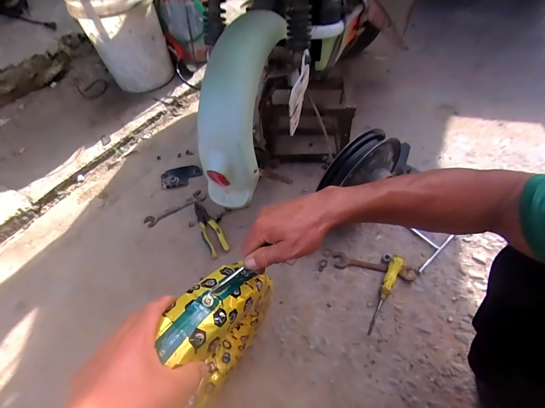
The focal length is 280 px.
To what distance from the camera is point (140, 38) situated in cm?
114.5

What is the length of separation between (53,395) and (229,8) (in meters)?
1.905

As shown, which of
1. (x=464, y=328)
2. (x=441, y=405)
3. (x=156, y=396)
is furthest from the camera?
(x=464, y=328)

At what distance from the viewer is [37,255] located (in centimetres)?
79.4

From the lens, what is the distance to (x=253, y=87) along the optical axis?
0.539 m

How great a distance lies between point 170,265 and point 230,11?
1.594 metres

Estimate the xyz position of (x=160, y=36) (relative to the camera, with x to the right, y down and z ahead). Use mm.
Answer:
(-493, -736, 1227)

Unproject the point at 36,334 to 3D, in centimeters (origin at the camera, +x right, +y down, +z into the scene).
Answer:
(-57.6, 32.0, 68.3)

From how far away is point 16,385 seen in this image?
2.043 ft

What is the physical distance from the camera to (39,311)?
71.0cm

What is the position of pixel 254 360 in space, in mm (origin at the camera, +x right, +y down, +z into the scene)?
(-38, 339, 607)

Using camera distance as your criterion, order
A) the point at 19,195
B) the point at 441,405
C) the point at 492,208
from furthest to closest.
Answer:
the point at 19,195 > the point at 441,405 > the point at 492,208

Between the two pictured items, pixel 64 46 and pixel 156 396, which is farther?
pixel 64 46

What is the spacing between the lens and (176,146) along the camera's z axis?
106.7 cm

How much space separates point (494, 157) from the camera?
0.913 m

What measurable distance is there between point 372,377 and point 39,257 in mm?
909

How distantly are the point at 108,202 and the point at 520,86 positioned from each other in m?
1.568

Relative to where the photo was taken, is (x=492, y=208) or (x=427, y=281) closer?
(x=492, y=208)

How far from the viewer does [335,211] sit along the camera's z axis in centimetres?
33.4

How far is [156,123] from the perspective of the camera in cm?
119.6

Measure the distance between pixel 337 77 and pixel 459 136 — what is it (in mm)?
513

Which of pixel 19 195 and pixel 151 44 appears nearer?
pixel 19 195

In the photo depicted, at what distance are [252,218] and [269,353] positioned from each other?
1.205 ft
